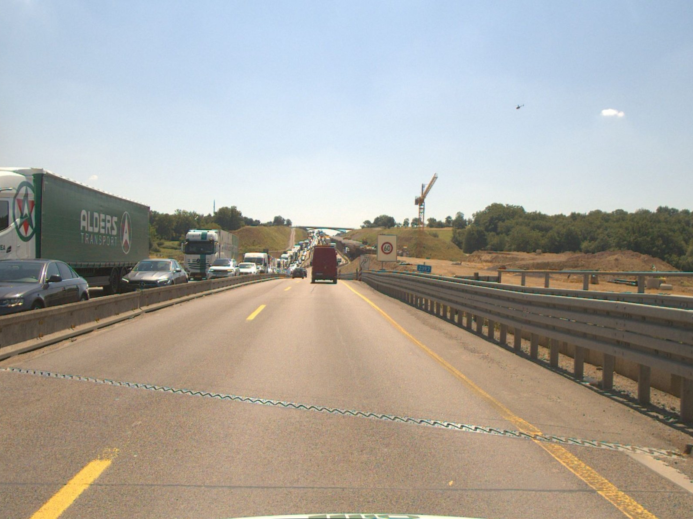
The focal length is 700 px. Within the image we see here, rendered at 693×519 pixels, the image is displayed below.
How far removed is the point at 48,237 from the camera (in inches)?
832

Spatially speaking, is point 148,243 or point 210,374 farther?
point 148,243

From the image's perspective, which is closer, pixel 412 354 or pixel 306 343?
pixel 412 354

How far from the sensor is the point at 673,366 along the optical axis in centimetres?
720

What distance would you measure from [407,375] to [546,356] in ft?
12.0

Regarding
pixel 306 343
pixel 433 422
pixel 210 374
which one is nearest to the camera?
pixel 433 422

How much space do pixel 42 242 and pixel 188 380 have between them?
46.6ft

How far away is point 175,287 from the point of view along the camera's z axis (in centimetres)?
2244

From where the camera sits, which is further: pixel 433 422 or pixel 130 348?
pixel 130 348

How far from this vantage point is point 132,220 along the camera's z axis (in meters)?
30.9

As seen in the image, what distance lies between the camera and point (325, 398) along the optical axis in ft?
25.5

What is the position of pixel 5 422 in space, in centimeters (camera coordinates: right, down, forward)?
(-313, 143, 634)

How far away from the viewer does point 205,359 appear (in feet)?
34.7

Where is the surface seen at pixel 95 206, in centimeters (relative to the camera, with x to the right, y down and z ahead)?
(-926, -188, 2554)

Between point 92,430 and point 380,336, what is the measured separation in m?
8.88

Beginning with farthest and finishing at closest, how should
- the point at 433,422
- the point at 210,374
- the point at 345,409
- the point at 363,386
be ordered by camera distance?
the point at 210,374 > the point at 363,386 > the point at 345,409 > the point at 433,422

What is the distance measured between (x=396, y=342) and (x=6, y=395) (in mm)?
7700

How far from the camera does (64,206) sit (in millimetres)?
22384

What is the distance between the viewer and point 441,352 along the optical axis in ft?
39.7

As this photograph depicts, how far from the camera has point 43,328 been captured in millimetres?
11506

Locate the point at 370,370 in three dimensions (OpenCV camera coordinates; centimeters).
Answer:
(34, 150, 999)

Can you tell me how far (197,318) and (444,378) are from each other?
9337 millimetres

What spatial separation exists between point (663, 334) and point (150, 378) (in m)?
6.00
